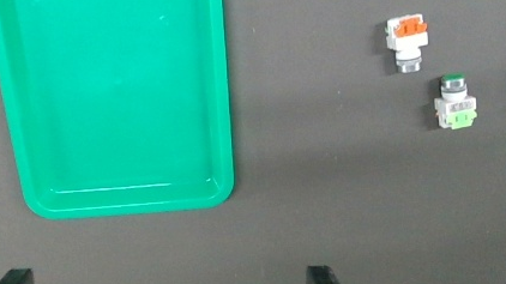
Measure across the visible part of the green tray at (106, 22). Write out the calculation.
Actual span: about 26.2 cm
Opposite edges: (0, 83), (225, 64)
Span in the image = sqrt((225 - 0)^2 + (83 - 64)^2) = 226 px
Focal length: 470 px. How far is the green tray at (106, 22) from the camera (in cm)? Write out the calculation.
Distance from the camera = focal length * actual span / span in the image = 470 * 26.2 / 226 = 54.5 cm
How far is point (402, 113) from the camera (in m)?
0.59
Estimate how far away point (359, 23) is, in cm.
55.4
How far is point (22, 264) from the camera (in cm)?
63.9
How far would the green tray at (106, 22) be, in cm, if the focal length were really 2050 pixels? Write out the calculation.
Distance from the camera = focal length * actual span / span in the image = 2050 * 26.2 / 226 = 237.7 cm
